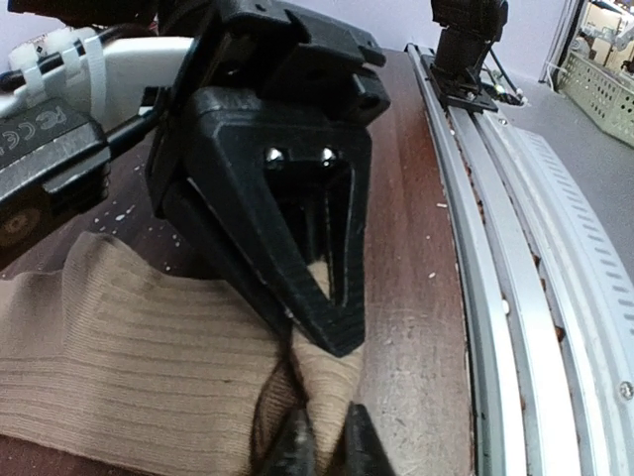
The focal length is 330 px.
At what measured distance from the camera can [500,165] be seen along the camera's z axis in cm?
24.1

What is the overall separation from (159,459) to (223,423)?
26 millimetres

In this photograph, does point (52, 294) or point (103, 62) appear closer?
point (103, 62)

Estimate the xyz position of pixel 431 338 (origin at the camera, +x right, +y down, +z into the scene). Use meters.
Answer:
(0.044, 0.038, 0.132)

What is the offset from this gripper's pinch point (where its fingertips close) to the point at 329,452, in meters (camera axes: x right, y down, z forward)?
(0.000, 0.001, -0.018)

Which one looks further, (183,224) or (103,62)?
(183,224)

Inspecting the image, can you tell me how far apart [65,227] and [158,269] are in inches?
3.02

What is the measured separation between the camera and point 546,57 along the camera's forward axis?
0.481 m

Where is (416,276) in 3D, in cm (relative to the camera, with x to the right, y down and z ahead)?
(4.3, 1.4, 15.5)

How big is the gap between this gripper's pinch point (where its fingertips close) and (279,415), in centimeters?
1.7

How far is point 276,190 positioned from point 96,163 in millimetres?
57

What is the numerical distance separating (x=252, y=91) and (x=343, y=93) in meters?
0.031

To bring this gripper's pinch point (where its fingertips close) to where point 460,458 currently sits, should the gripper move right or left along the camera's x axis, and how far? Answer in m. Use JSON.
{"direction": "right", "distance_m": 0.047}

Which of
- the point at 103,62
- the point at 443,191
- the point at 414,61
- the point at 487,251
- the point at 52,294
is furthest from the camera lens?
the point at 414,61

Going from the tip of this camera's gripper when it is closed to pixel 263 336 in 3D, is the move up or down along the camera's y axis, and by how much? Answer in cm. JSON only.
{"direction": "up", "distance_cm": 2.0}

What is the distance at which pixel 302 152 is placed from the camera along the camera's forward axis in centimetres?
9.7

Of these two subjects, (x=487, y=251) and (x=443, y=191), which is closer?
(x=487, y=251)

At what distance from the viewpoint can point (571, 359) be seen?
12.5cm

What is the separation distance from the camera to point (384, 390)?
0.115 m

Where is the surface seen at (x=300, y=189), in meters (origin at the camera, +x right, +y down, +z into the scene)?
(-0.009, -0.020, 0.114)

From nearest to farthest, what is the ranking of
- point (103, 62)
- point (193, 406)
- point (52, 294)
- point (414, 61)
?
point (103, 62)
point (193, 406)
point (52, 294)
point (414, 61)

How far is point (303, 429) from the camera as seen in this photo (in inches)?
3.06

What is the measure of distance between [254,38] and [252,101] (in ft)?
0.062

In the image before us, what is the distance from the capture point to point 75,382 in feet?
0.316

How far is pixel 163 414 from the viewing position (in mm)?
95

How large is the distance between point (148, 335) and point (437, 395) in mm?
115

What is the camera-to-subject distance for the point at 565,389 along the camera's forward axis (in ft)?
0.377
